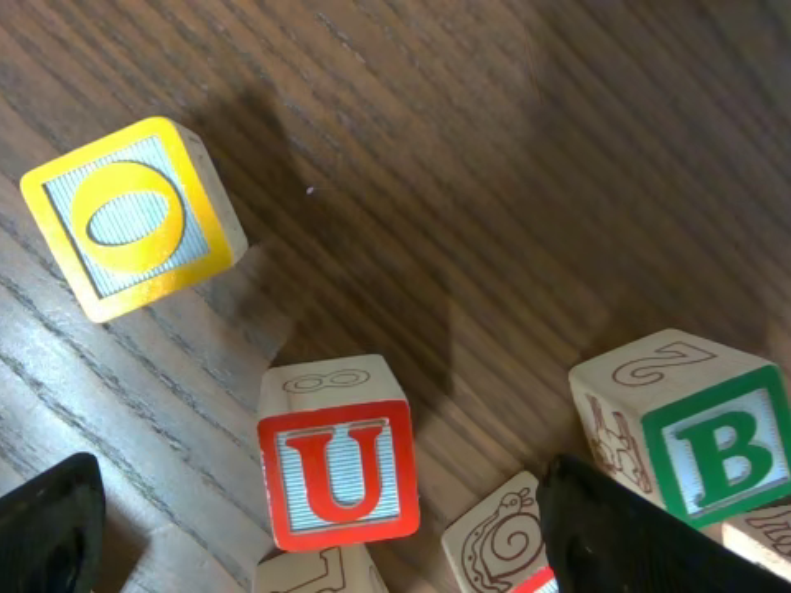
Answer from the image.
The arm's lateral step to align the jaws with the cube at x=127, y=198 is 3cm to the left.
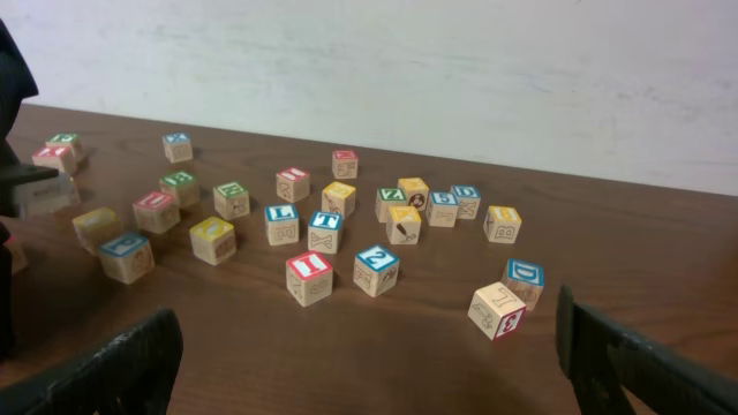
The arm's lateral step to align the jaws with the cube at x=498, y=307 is 10cm to the right.
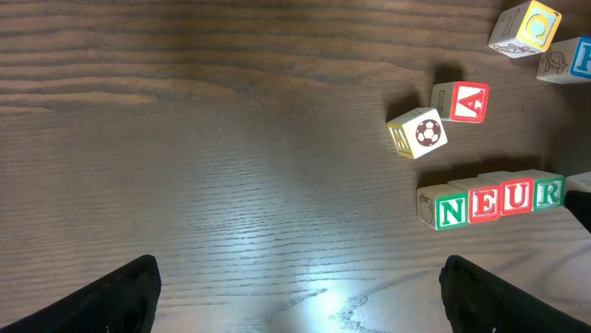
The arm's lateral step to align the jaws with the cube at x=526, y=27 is 18cm to the right.
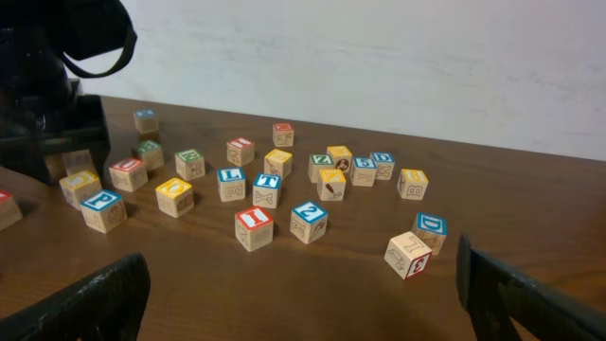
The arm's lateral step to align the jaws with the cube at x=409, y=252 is 10cm to the right.
